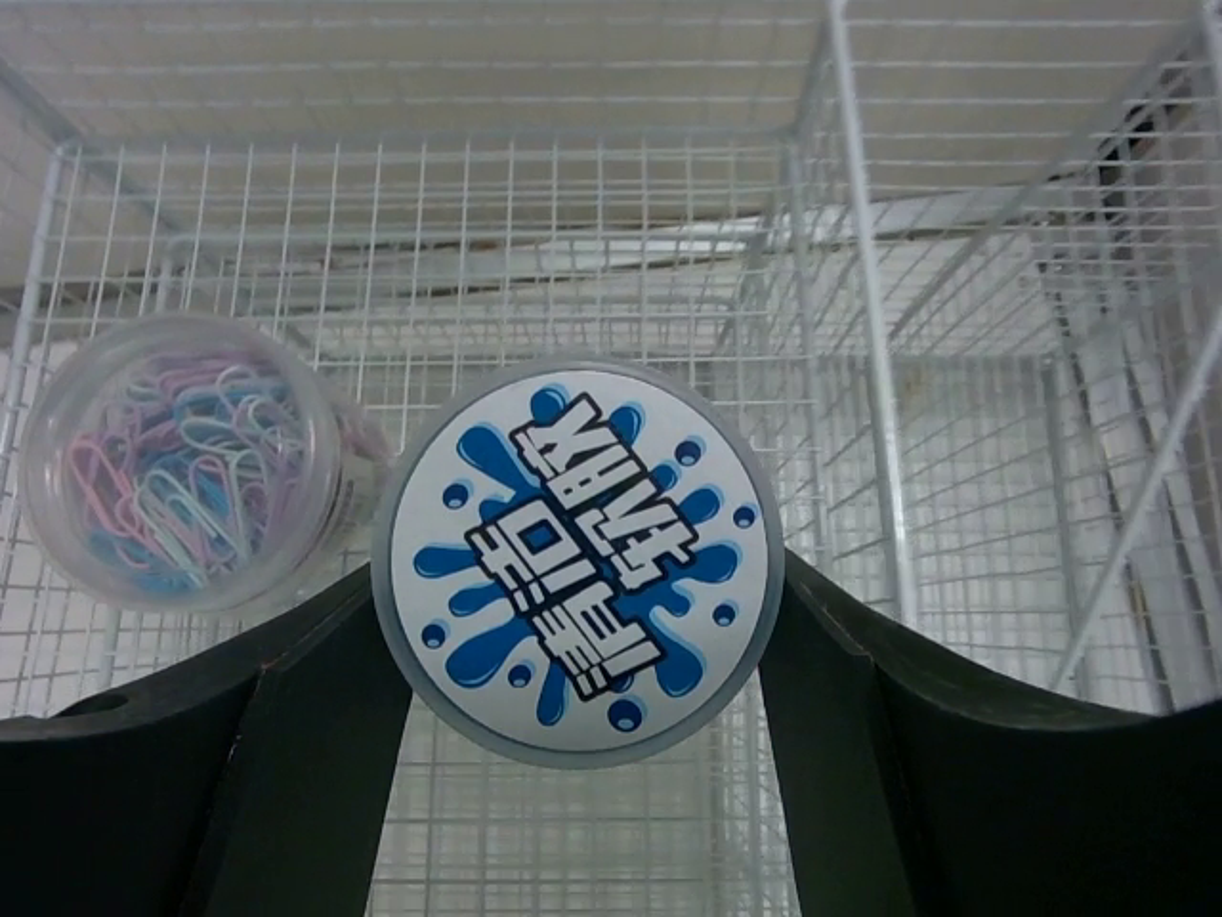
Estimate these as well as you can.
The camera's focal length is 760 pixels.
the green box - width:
No green box in this image.
camera depth of the paper-clip jar:
15cm.
round blue-labelled tin pixel:
(581, 553)
